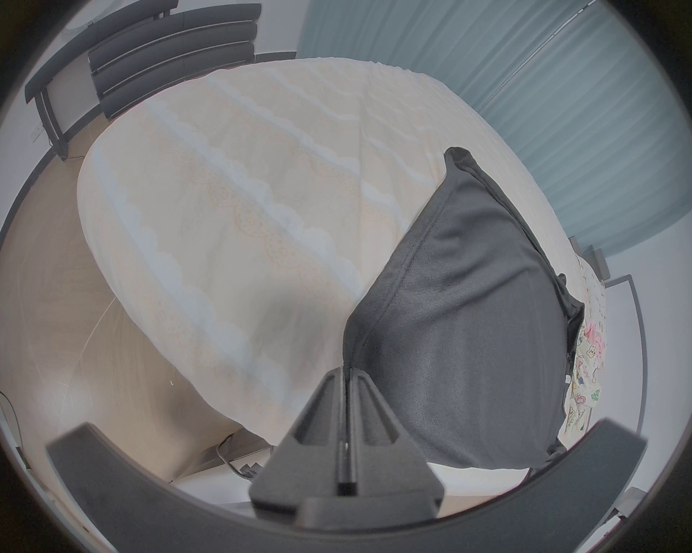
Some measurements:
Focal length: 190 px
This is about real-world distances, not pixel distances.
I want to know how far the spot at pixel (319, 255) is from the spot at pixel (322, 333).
Roughly 48 millimetres in a straight line.
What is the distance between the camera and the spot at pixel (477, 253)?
Roughly 164 millimetres from the viewpoint.
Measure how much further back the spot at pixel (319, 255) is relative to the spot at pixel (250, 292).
That's about 21 millimetres.
